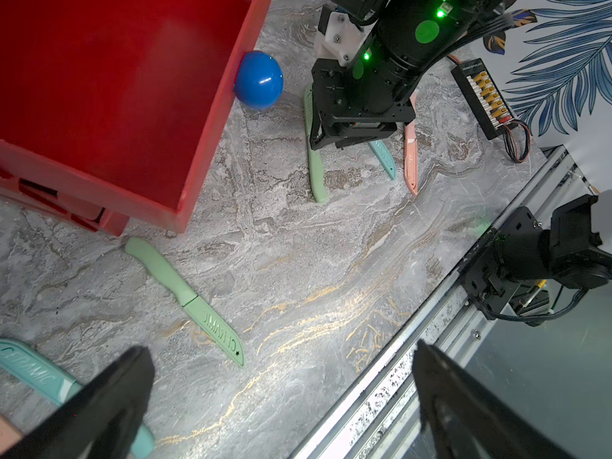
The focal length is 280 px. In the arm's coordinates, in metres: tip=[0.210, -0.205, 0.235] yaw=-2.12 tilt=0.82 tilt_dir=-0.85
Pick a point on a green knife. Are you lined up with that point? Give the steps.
Green knife: pixel (203, 314)
Where the gripper would land, going straight down: (220, 320)
Offset right in the image ≈ -0.018 m
Offset up in the image ≈ 0.005 m
Image right, in the arm's axes = (cos(yaw), sin(yaw)) = (cos(-2.12), sin(-2.12)) = (-0.522, -0.853)
Image up, in the arm's axes = (-sin(yaw), cos(yaw)) = (0.853, -0.522)
Move = offset right * image right + offset up * image up = -0.018 * (-0.522, -0.853) + 0.005 * (0.853, -0.522) = (0.014, 0.013) m
Goal = tip + move = (0.210, -0.205) + (0.014, 0.013) = (0.224, -0.192) m
Distance to move = sqrt(0.014^2 + 0.013^2) = 0.019 m
Lined up (within 0.02 m)? 0.019 < 0.02, so yes
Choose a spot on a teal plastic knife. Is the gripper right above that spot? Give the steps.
Teal plastic knife: pixel (10, 354)
Where the gripper would land, going straight down: (220, 320)
Offset right in the image ≈ -0.174 m
Offset up in the image ≈ -0.023 m
Image right, in the arm's axes = (cos(yaw), sin(yaw)) = (cos(-2.12), sin(-2.12)) = (-0.522, -0.853)
Image up, in the arm's axes = (-sin(yaw), cos(yaw)) = (0.853, -0.522)
Move = offset right * image right + offset up * image up = -0.174 * (-0.522, -0.853) + (-0.023) * (0.853, -0.522) = (0.071, 0.160) m
Goal = tip + move = (0.210, -0.205) + (0.071, 0.160) = (0.281, -0.045) m
Distance to move = sqrt(0.071^2 + 0.160^2) = 0.175 m
Lined up (within 0.02 m)? 0.175 >= 0.02, so no
